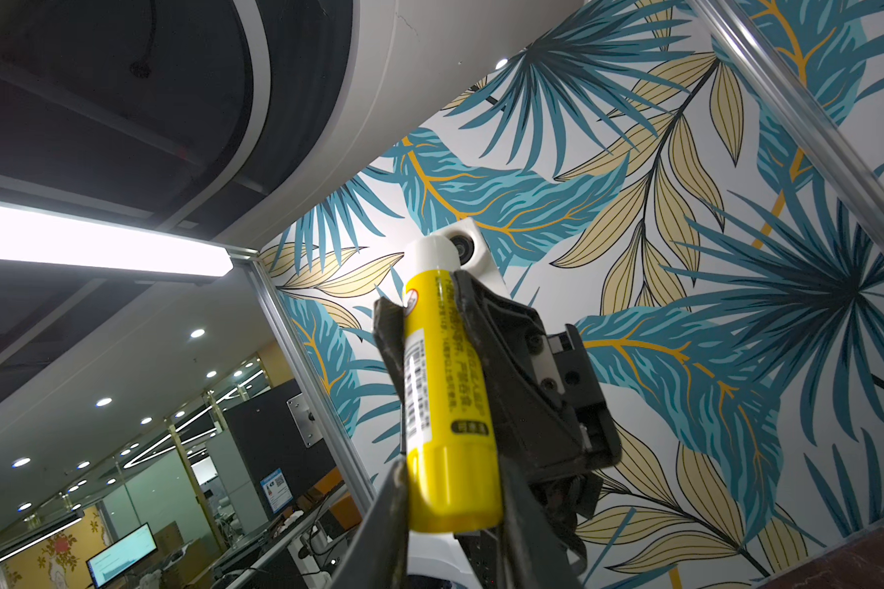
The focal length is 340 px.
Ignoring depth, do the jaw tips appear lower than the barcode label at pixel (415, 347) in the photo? Yes.
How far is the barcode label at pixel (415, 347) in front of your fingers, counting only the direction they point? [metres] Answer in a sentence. For the fingertips to be even with the barcode label at pixel (415, 347), the arm must advance 0.019 m.
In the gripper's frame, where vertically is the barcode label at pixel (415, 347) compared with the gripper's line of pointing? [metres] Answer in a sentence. The TCP, moving up or down in the tool frame to center on the barcode label at pixel (415, 347), needs to go 0.028 m up.
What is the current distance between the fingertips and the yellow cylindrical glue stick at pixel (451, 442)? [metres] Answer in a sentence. The yellow cylindrical glue stick at pixel (451, 442) is located 0.021 m from the end effector's fingertips.
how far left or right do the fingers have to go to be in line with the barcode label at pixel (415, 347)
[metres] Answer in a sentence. To be in line with the barcode label at pixel (415, 347), the fingertips should slide 0.012 m to the left.
